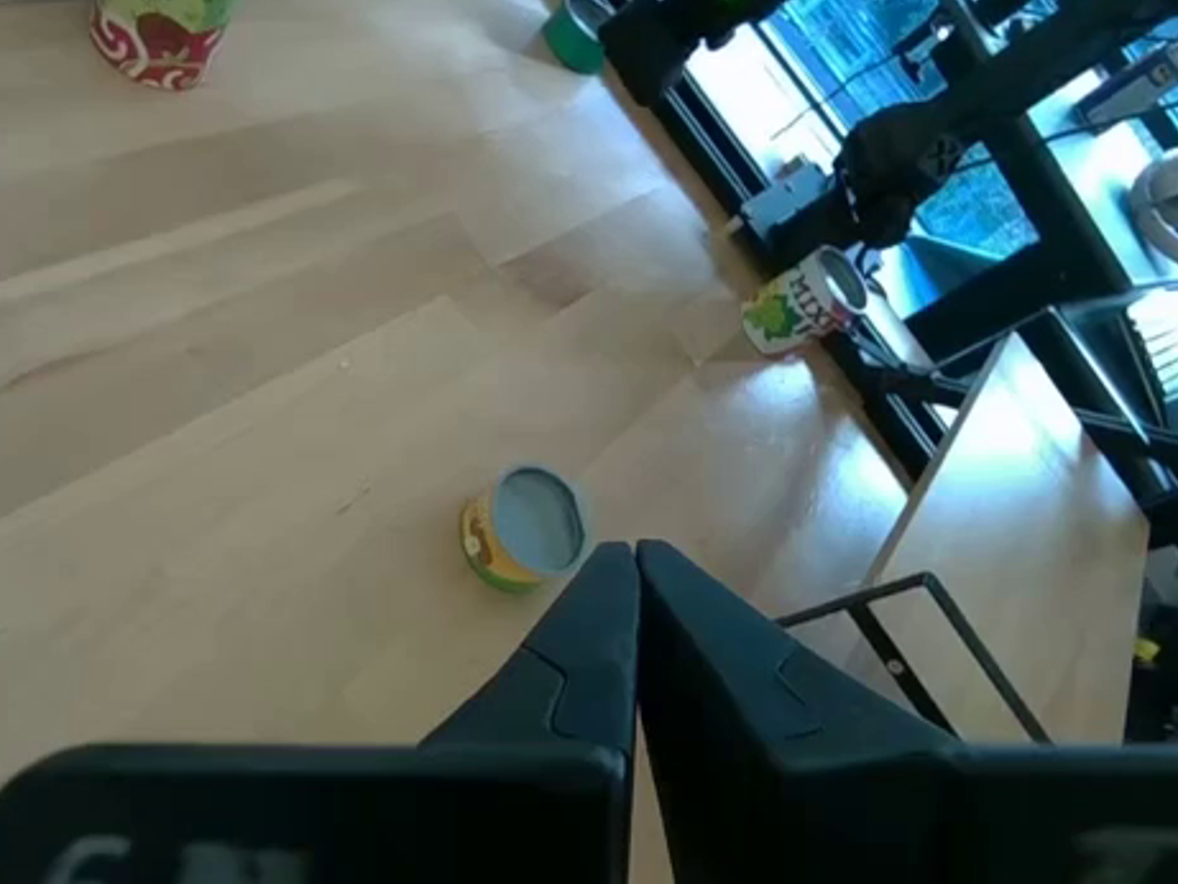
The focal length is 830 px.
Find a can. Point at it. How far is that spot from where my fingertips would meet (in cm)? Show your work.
Where the fingertips would meet: at (623, 578), depth ≈ 11.0 cm
Can: at (162, 11), depth ≈ 41.2 cm
Ahead = object depth − fingertip depth = 41.2 − 11.0 = 30.2 cm
Right of the fingertips ≈ -20.4 cm
Down from the fingertips ≈ -23.2 cm
Straight-line distance = √(ahead² + right² + down²) = √(30.2² + (-20.4)² + (-23.2)²) = 43.2 cm
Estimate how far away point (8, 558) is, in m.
0.322
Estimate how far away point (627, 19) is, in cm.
55.6
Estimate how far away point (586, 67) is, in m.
0.728
